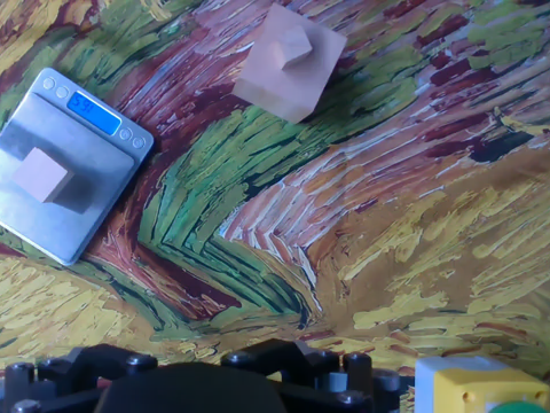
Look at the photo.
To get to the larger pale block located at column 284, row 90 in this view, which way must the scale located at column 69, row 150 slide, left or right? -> Right.
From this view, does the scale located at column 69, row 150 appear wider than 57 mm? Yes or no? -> Yes.
